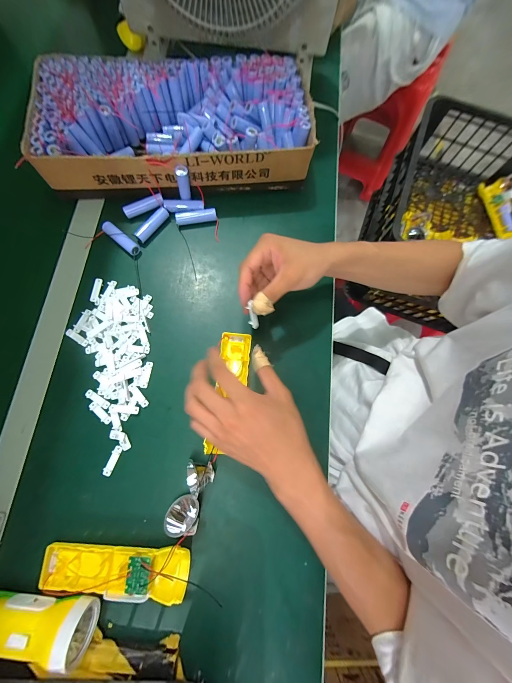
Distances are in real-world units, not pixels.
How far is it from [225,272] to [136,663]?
486 millimetres

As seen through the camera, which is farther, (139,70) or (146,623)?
(139,70)

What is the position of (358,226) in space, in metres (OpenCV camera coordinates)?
(0.523, -0.583, 1.292)

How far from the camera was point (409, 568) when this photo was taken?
0.257m

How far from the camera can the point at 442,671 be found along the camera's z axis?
0.190 m

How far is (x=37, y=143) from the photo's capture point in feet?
1.192

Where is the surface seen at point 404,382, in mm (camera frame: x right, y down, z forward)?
(229, 64, 391)

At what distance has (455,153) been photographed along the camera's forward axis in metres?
0.664

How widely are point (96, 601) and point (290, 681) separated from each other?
0.240 metres

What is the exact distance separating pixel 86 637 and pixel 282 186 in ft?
2.117

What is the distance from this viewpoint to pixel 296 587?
0.308m

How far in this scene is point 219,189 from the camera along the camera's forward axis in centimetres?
42.8

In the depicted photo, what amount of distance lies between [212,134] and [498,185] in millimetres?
745

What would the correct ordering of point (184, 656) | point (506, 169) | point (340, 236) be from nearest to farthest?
1. point (184, 656)
2. point (506, 169)
3. point (340, 236)

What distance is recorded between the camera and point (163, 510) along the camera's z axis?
0.322 meters

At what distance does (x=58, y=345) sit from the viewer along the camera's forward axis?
0.370 m

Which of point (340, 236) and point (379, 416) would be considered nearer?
point (379, 416)

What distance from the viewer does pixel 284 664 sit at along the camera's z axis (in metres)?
0.293

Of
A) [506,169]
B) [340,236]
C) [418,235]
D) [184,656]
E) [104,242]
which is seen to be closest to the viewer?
[184,656]

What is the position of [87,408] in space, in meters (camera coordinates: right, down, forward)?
(-0.231, 0.092, 0.348)

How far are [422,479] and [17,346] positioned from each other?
3.829ft

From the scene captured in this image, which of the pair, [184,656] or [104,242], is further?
[104,242]

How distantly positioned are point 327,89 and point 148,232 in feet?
1.640
